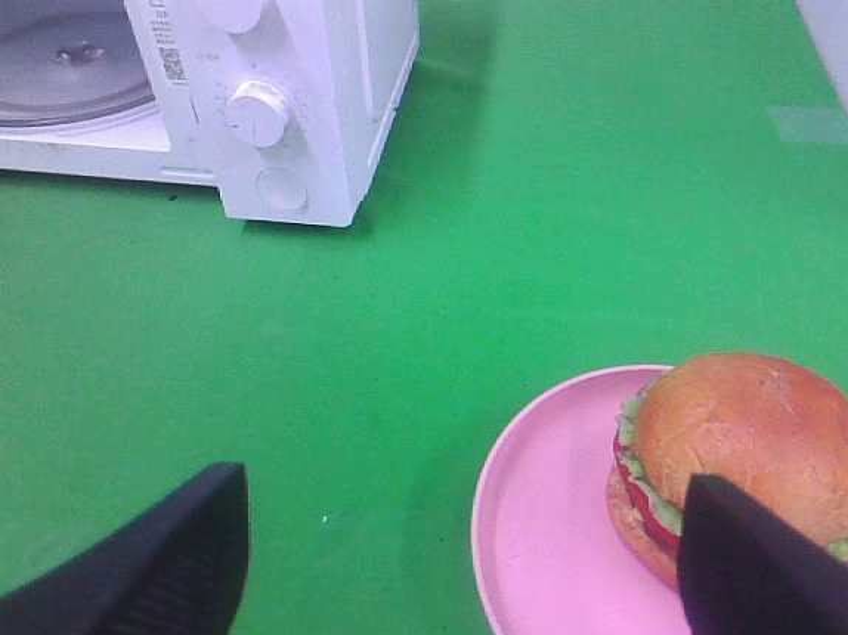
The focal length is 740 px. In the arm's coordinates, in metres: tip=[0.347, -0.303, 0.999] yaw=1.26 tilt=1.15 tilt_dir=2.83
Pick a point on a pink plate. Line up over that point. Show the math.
Pink plate: at (547, 576)
Where the gripper would land: below the picture
Error right in the picture ≈ 0.045 m
Error up in the picture ≈ 0.114 m
Picture right, in the arm's axes = (cos(yaw), sin(yaw)) = (cos(1.26), sin(1.26)) = (0.306, 0.952)
Picture up, in the arm's axes = (-sin(yaw), cos(yaw)) = (-0.952, 0.306)
Move = error right · picture right + error up · picture up = 0.045 · (0.306, 0.952) + 0.114 · (-0.952, 0.306) = (-0.095, 0.078) m
Target = tip + move = (0.347, -0.303) + (-0.095, 0.078) = (0.252, -0.225) m
Length of the move = √((-0.095)² + 0.078²) = 0.123 m
Lined up to begin with (within 0.02 m)? 0.123 ≥ 0.02, so no
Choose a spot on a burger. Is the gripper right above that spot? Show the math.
Burger: at (739, 436)
Where the gripper would land: below the picture
Error right in the picture ≈ 0.124 m
Error up in the picture ≈ 0.134 m
Picture right, in the arm's axes = (cos(yaw), sin(yaw)) = (cos(1.26), sin(1.26)) = (0.306, 0.952)
Picture up, in the arm's axes = (-sin(yaw), cos(yaw)) = (-0.952, 0.306)
Move = error right · picture right + error up · picture up = 0.124 · (0.306, 0.952) + 0.134 · (-0.952, 0.306) = (-0.090, 0.159) m
Target = tip + move = (0.347, -0.303) + (-0.090, 0.159) = (0.257, -0.144) m
Length of the move = √((-0.090)² + 0.159²) = 0.183 m
Lined up (within 0.02 m)? 0.183 ≥ 0.02, so no
